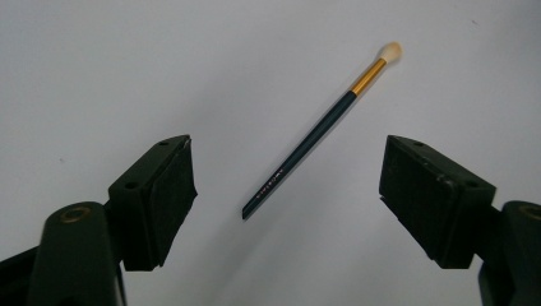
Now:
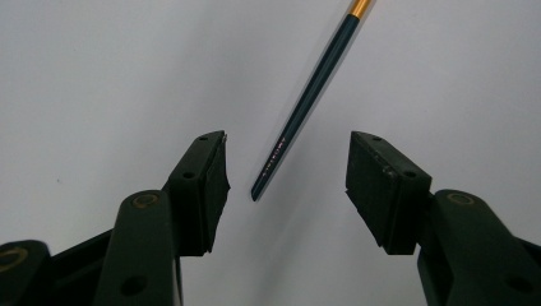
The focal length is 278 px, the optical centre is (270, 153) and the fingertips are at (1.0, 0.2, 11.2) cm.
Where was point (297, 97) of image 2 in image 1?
[297, 143]
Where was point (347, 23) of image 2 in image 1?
[348, 96]
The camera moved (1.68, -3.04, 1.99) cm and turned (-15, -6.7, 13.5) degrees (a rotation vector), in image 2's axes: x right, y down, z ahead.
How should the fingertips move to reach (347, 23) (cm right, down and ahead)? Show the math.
Same point in image 1: (348, 96)
Lens distortion: small
With the camera's turn undone = (348, 96) rotated by (15, 6.7, -13.5) degrees = (367, -14)
Disparity in y = -14 - 23 = -37 px
Pixels from centre = -14 - 153 = -167 px
Depth = (focal length * move down - pixels from centre * move ahead) / disparity = (278 * (-3.04) - (-167) * 1.99) / (-37) = (-845.12 - (-332.33)) / (-37) = -512.79 / (-37) = 13.9 cm
Right of the camera = (x - centre x) * depth / focal length = (347 - 270) * 13.9 / 278 = 3.8 cm
Down from the camera = (y - centre y) * depth / focal length = (23 - 153) * 13.9 / 278 = -6.5 cm
From the fingertips = (right, down, depth) - fingertips = (3.8, -6.5, 13.9) - (1.0, 0.2, 11.2) = (2.8, -6.7, 2.7) cm
Is that point where the fingertips would close? no
